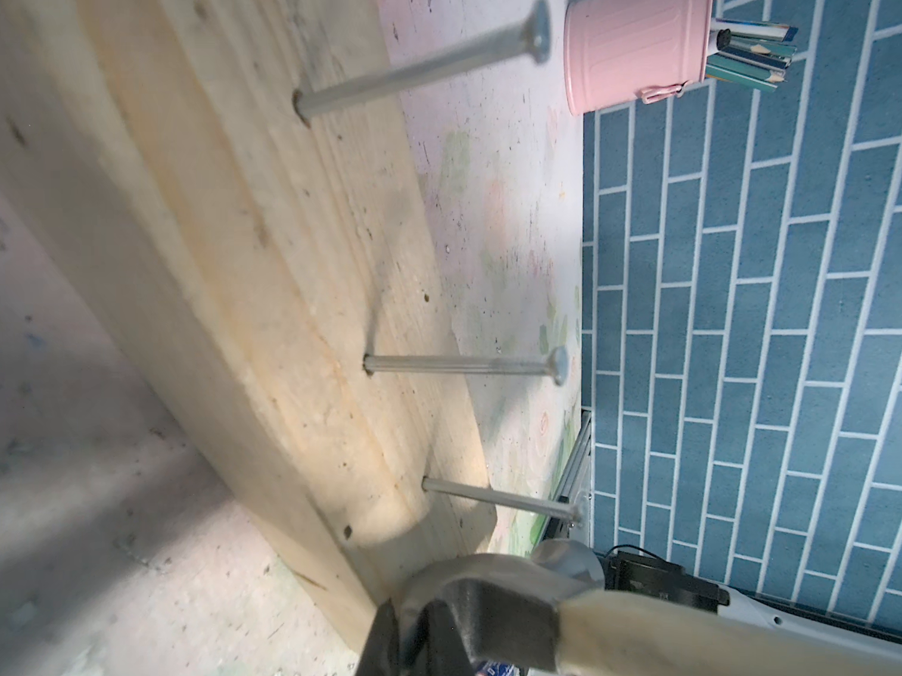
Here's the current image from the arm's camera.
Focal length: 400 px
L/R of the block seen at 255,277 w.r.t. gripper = left
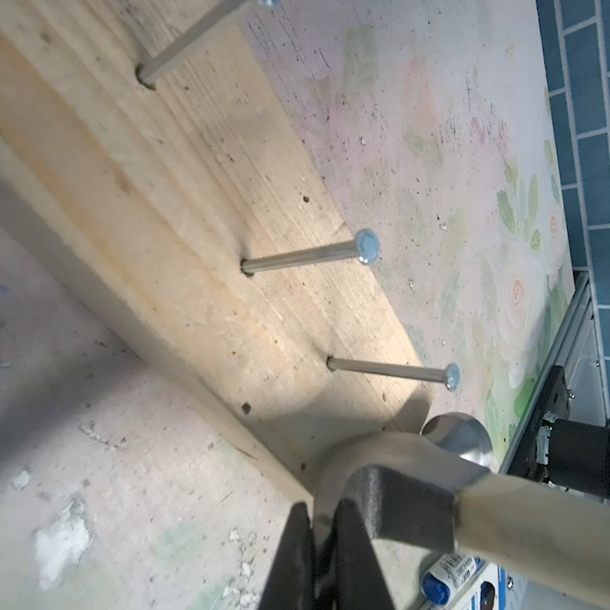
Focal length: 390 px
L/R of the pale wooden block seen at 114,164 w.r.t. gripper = left
